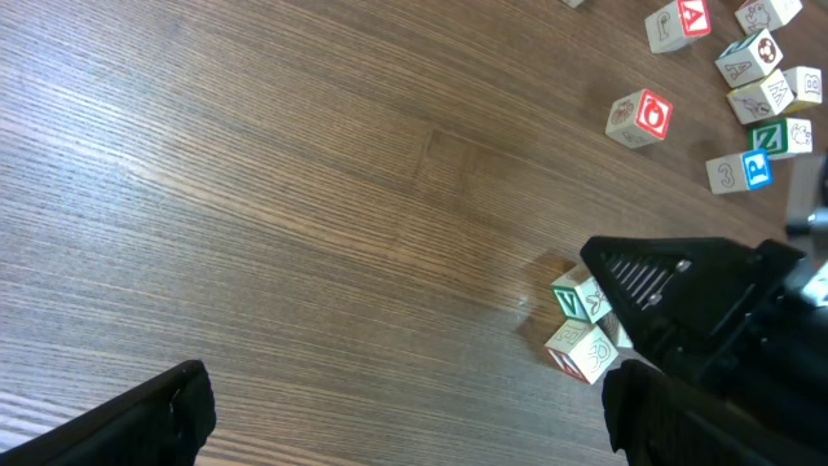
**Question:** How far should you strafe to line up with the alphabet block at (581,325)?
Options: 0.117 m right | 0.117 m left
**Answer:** 0.117 m right

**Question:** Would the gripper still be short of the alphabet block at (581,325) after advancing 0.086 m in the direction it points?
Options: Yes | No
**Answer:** Yes

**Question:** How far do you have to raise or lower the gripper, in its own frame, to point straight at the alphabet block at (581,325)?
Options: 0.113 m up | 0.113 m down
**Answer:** 0.113 m down

